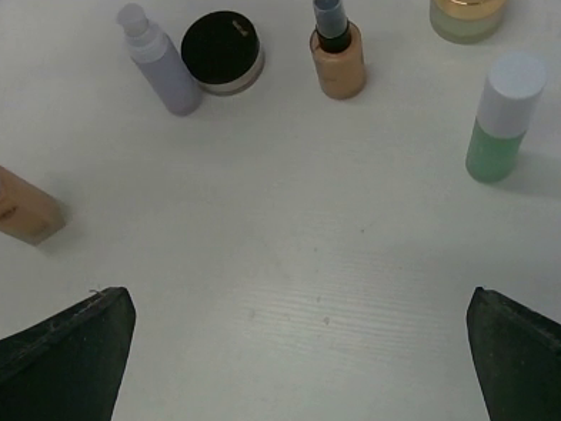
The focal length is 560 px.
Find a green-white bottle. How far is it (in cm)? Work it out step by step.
Pixel: (516, 82)
Endpoints: (478, 108), (527, 126)
Size in pixels = sqrt((527 - 478)^2 + (126 - 108)^2) = 52 px
True size ≈ 2.8 cm
Depth = focal length * true size / size in pixels = 560 * 2.8 / 52 = 30.2 cm
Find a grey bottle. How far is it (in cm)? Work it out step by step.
Pixel: (150, 46)
Endpoints: (142, 70), (174, 47)
Size in pixels = sqrt((174 - 142)^2 + (70 - 47)^2) = 39 px
True size ≈ 2.8 cm
Depth = focal length * true size / size in pixels = 560 * 2.8 / 39 = 40.2 cm
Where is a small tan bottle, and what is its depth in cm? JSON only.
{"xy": [7, 203], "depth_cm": 38.4}
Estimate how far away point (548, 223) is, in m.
0.377
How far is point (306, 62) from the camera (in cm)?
44.8
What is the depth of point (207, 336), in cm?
39.4
